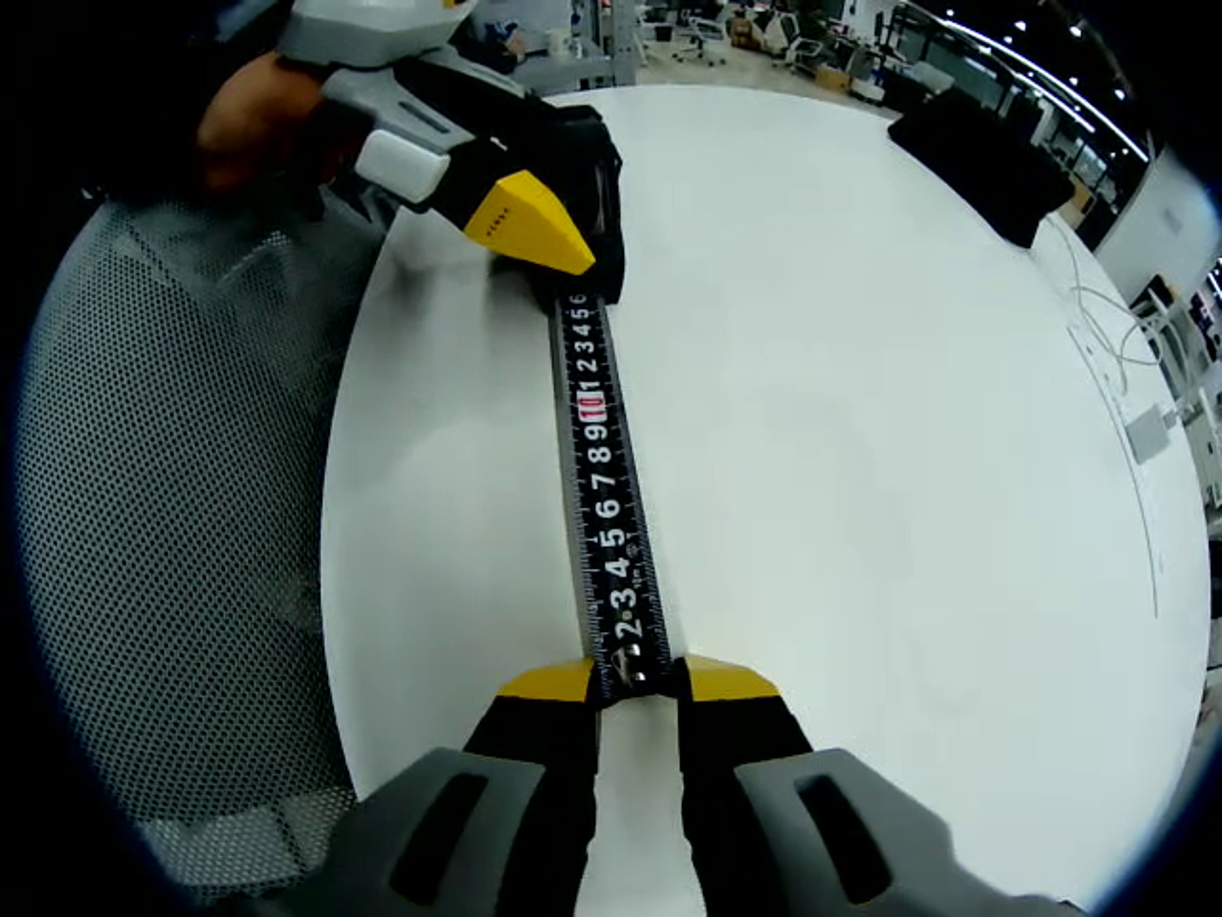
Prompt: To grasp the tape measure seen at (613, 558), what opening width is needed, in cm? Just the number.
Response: 2.4

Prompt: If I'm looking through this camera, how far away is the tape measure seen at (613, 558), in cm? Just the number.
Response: 12.7

